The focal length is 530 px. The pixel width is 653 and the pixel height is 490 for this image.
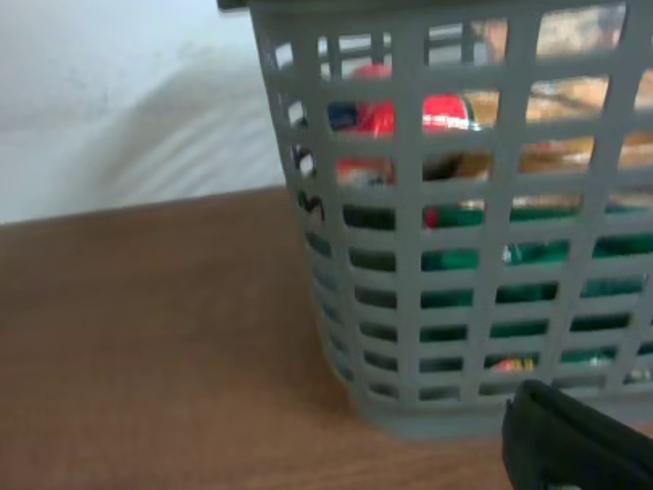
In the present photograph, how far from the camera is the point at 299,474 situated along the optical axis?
306mm

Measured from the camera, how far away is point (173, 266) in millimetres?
500

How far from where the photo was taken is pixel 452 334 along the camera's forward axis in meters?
0.268

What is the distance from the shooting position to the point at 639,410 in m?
0.315

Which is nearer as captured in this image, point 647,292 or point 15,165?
point 647,292

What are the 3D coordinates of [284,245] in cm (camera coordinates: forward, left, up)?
(51.8, 4.3, -0.1)

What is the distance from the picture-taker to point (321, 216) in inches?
9.16

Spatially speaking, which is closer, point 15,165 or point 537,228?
point 537,228

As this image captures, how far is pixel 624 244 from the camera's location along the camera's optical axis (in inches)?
9.54

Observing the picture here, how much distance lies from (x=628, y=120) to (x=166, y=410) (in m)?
0.306

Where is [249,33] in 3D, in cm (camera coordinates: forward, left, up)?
(54.4, 8.3, 22.6)

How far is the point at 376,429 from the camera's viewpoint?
13.05 inches

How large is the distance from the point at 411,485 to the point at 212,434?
0.124 m

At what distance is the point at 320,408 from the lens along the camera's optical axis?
1.137 feet

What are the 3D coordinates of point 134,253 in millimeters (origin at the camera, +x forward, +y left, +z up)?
(526, 201, -9)

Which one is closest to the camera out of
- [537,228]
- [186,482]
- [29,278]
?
[537,228]

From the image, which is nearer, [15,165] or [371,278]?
[371,278]

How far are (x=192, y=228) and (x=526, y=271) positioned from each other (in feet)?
1.326

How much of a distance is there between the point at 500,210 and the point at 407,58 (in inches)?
2.88

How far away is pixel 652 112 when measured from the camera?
192mm

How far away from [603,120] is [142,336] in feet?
1.155

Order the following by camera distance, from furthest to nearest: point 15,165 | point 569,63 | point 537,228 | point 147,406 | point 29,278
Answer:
1. point 15,165
2. point 29,278
3. point 147,406
4. point 537,228
5. point 569,63

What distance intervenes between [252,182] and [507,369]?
0.426m
